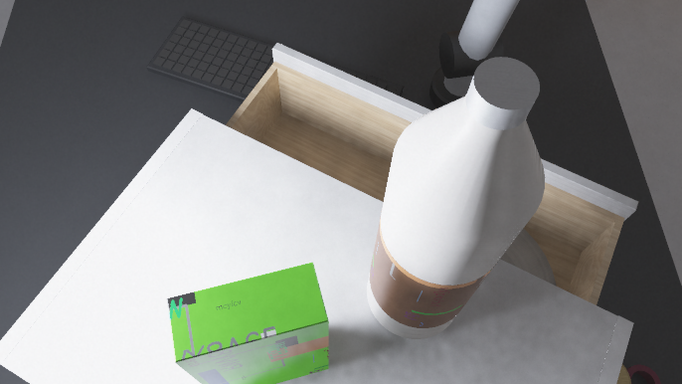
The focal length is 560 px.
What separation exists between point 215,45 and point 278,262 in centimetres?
59.6

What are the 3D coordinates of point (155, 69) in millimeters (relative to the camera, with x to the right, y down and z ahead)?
(-325, -215, 984)

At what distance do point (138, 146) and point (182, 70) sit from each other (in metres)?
0.159

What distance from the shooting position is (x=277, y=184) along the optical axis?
578 millimetres

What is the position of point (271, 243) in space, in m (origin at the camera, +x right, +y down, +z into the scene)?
(-0.067, 0.050, 0.548)

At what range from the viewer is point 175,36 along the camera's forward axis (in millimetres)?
1015

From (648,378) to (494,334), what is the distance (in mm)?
396

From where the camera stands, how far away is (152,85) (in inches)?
38.77

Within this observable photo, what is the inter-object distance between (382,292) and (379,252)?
0.055 meters

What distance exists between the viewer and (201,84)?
971 millimetres

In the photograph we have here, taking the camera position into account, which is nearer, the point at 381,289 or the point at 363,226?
the point at 381,289

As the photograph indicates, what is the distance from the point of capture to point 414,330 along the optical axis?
483mm

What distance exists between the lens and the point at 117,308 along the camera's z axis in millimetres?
516

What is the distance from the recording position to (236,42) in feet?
3.332

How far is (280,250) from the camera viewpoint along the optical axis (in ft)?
1.789

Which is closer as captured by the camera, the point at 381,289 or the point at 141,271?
the point at 381,289
